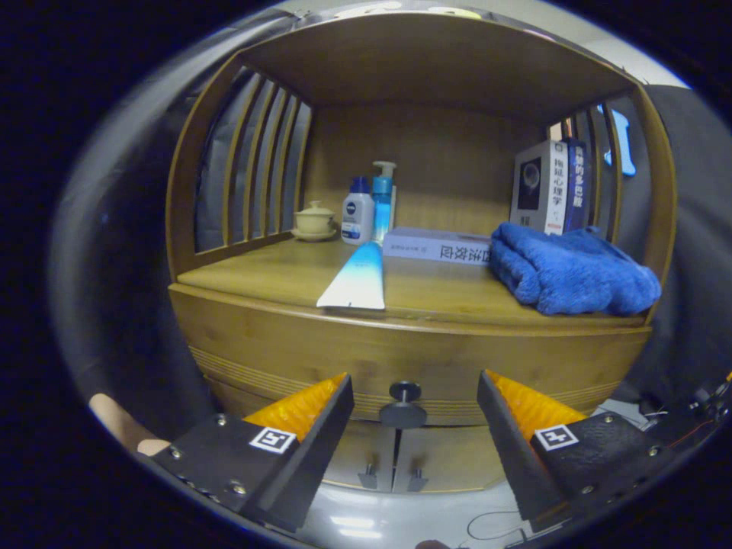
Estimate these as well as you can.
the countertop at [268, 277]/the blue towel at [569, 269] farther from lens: the countertop
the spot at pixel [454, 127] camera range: 424 mm
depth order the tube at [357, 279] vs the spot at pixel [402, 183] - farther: the spot at pixel [402, 183]
